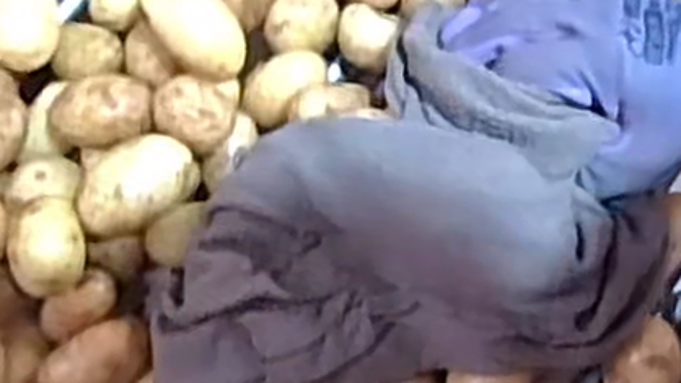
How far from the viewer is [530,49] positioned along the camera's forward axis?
0.473 m

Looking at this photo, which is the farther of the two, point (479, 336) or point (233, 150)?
point (233, 150)

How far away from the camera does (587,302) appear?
475mm

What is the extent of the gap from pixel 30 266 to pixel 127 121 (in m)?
0.081

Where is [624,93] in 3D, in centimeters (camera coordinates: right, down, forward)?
(12.3, -4.2, 47.2)

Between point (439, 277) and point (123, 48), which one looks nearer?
point (439, 277)

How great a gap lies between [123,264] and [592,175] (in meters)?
0.222

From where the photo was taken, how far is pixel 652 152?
48.3 centimetres

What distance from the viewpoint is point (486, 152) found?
1.539 feet

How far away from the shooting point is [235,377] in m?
0.484

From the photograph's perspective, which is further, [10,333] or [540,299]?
[10,333]

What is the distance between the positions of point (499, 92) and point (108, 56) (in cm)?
20.0

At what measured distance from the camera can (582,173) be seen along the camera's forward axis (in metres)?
0.488

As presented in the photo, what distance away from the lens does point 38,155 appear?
0.533 meters

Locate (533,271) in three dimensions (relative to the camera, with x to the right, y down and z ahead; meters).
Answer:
(0.082, 0.034, 0.463)

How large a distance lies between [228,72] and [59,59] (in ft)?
0.283

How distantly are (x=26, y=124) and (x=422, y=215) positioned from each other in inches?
7.76

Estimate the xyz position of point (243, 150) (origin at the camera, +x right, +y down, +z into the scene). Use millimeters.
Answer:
(-47, -20, 529)

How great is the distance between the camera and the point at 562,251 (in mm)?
464

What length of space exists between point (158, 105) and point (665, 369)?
0.860 feet

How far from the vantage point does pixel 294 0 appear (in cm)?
53.8
